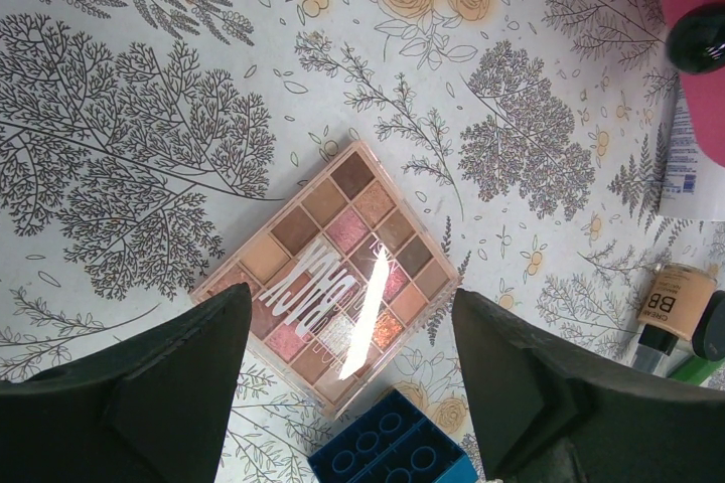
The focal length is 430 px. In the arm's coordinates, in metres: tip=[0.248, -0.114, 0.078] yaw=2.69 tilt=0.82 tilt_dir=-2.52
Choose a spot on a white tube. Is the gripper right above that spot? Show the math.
White tube: at (701, 185)
Going straight down, the gripper lands at: (291, 264)
Gap right in the image: about 0.292 m
Gap up in the image: about 0.035 m
Image right, in the arm's axes = (cos(yaw), sin(yaw)) = (cos(2.69), sin(2.69)) = (-0.900, 0.436)
Image up, in the arm's axes = (-sin(yaw), cos(yaw)) = (-0.436, -0.900)
Move = gap right * image right + gap up * image up = 0.292 * (-0.900, 0.436) + 0.035 * (-0.436, -0.900) = (-0.278, 0.096) m
New position = tip + move = (0.248, -0.114) + (-0.278, 0.096) = (-0.030, -0.018) m
Length of the move = sqrt((-0.278)^2 + 0.096^2) = 0.294 m
Lined up (within 0.02 m)? 0.294 >= 0.02, so no
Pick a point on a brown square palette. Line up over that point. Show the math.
Brown square palette: at (344, 269)
Going straight down, the gripper lands at: (291, 264)
Gap right in the image: about 0.028 m
Gap up in the image: about -0.005 m
Image right, in the arm's axes = (cos(yaw), sin(yaw)) = (cos(2.69), sin(2.69)) = (-0.900, 0.436)
Image up, in the arm's axes = (-sin(yaw), cos(yaw)) = (-0.436, -0.900)
Move = gap right * image right + gap up * image up = 0.028 * (-0.900, 0.436) + (-0.005) * (-0.436, -0.900) = (-0.023, 0.017) m
New position = tip + move = (0.248, -0.114) + (-0.023, 0.017) = (0.225, -0.097) m
Length of the move = sqrt((-0.023)^2 + 0.017^2) = 0.029 m
Already lined up (within 0.02 m)? 0.029 >= 0.02, so no
